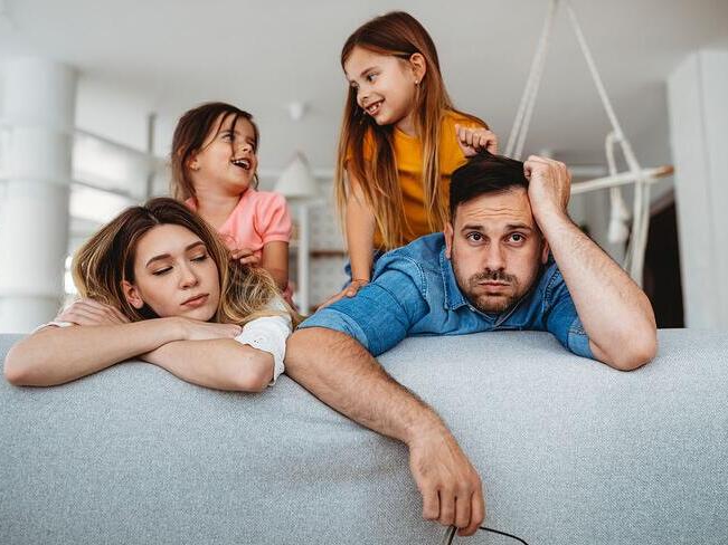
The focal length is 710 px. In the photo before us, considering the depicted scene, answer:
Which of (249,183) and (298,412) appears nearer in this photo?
(298,412)

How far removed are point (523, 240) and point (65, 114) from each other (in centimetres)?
307

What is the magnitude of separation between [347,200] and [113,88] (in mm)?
2743

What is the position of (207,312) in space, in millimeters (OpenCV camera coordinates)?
(-305, 77, 1370)

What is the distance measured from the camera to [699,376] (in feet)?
3.77

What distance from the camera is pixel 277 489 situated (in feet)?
3.51

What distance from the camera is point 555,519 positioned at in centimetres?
108

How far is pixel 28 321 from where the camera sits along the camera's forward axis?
134 inches

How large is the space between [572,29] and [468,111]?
105 centimetres

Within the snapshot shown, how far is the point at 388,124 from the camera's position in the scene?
6.02ft

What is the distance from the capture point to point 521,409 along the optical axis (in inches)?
44.0

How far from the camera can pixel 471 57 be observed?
146 inches

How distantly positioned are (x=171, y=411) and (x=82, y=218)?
5929mm

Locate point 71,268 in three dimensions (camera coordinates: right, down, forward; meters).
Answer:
(-0.59, -0.01, 1.40)

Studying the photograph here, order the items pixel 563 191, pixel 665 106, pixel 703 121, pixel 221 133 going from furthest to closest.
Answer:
pixel 665 106 → pixel 703 121 → pixel 221 133 → pixel 563 191

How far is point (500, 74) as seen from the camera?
3931mm

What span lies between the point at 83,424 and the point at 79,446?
3 centimetres

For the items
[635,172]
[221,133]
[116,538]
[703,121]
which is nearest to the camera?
[116,538]

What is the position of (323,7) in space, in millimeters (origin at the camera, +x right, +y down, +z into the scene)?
(-182, -1202, 3190)

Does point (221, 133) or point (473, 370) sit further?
point (221, 133)

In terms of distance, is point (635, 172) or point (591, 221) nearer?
point (635, 172)

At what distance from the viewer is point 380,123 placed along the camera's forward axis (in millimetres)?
1769

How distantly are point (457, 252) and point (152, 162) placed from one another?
3085mm
